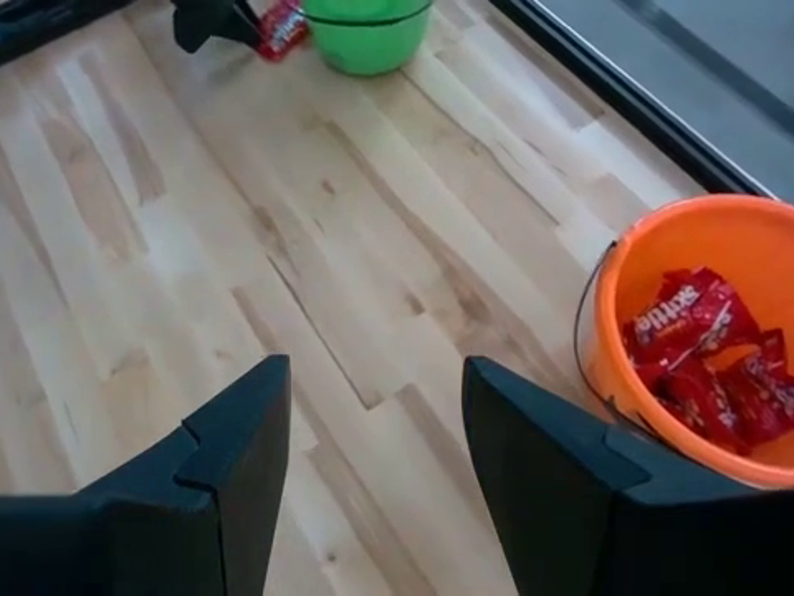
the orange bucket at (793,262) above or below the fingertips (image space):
Above
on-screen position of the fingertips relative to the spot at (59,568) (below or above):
Above
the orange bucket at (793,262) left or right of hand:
Right
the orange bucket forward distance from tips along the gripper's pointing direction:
22 cm
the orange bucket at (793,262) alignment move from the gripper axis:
Right: 27 cm; down: 4 cm
